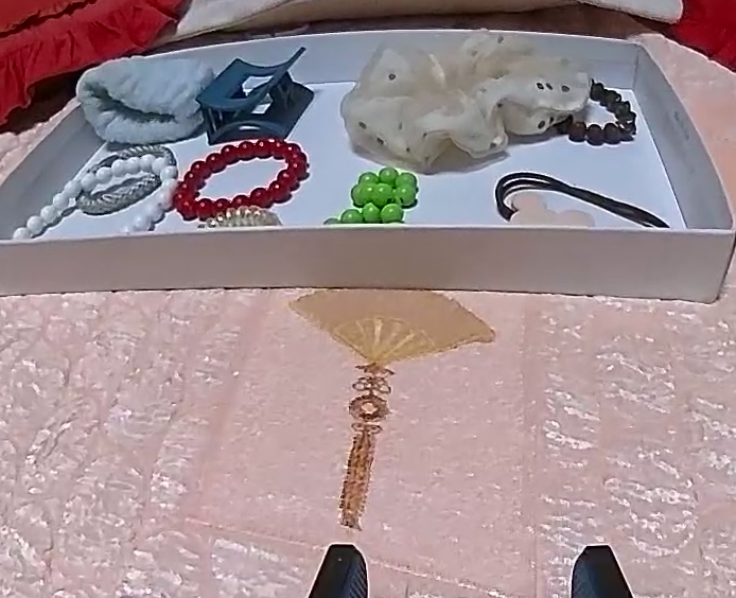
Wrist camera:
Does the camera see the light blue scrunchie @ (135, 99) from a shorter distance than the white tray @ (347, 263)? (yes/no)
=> no
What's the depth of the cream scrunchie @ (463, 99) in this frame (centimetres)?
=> 30.5
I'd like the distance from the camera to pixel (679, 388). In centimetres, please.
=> 19.6
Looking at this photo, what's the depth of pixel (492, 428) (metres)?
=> 0.193
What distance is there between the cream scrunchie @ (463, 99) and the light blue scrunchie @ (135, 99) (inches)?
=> 7.5
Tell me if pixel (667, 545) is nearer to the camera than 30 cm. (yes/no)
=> yes
